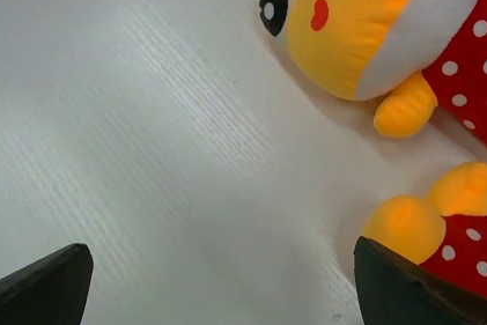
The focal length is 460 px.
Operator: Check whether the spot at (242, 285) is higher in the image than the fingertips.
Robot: no
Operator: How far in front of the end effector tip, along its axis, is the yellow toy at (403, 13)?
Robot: about 4.9 in
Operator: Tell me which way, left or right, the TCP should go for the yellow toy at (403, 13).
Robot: right
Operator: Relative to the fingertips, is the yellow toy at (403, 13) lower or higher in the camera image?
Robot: higher
